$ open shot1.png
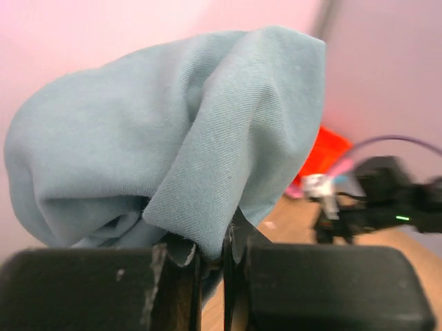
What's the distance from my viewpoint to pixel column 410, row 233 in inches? 32.5 inches.
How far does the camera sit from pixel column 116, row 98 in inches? 5.6 inches.
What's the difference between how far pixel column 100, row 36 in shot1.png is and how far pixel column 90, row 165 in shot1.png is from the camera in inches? 10.5 inches.
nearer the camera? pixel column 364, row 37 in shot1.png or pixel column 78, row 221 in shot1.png Pixel column 78, row 221 in shot1.png.
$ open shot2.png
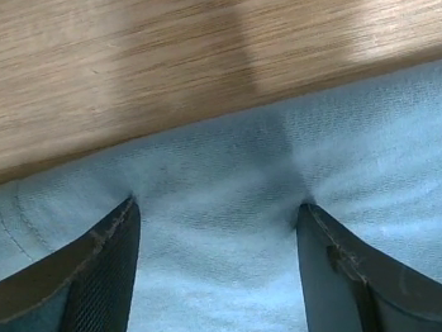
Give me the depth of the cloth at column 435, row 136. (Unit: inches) 5.2 inches.
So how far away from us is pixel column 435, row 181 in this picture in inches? 5.6 inches.
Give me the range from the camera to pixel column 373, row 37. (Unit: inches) 4.7 inches.
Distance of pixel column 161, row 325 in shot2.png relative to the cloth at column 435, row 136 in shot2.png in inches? 4.4 inches.
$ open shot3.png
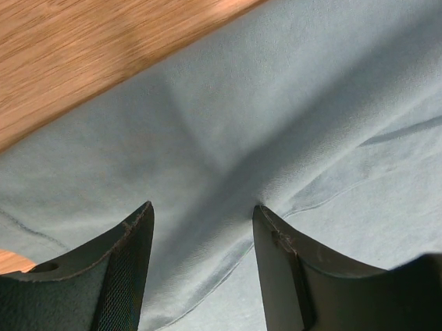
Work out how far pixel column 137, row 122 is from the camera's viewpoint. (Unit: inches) 5.8 inches.
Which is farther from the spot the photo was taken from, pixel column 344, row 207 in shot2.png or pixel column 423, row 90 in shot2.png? Pixel column 344, row 207 in shot2.png.
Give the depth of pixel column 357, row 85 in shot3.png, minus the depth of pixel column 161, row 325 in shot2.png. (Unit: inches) -1.2 inches.
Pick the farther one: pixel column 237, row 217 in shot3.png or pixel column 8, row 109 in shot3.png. Pixel column 237, row 217 in shot3.png.
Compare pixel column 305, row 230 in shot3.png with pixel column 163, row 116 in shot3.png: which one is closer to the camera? Pixel column 163, row 116 in shot3.png.
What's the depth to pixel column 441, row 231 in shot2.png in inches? 6.0 inches.
